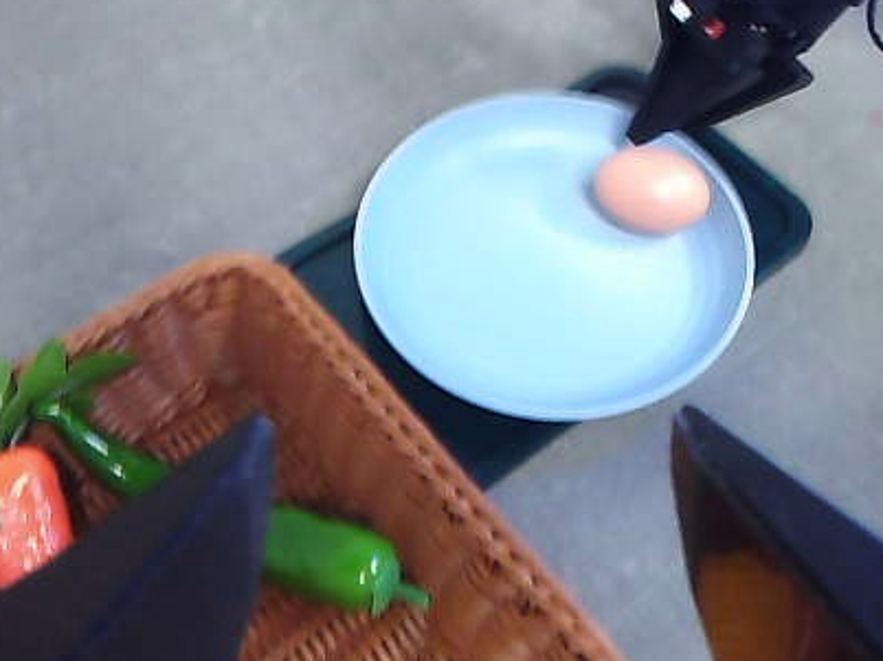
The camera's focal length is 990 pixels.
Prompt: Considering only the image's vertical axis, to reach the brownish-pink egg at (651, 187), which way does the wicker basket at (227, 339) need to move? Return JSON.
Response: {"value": "up"}

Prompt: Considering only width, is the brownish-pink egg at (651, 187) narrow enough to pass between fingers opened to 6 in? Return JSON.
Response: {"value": true}

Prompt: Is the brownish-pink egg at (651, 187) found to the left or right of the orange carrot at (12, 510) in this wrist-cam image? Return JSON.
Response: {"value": "right"}

